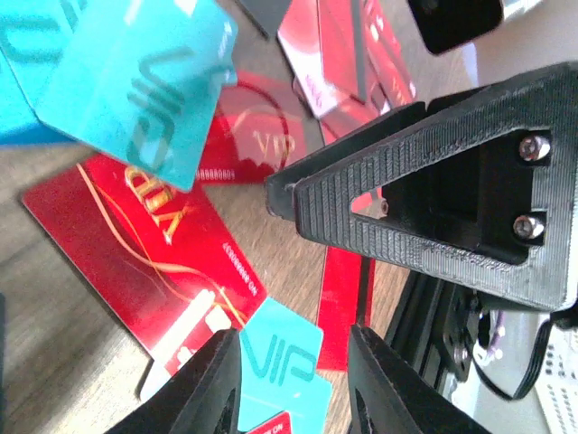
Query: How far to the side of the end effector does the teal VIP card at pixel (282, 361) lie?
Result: Left: 0.6 cm
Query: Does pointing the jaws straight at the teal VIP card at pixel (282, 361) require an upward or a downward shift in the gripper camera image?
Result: Down
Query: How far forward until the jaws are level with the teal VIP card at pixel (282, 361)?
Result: 5.0 cm
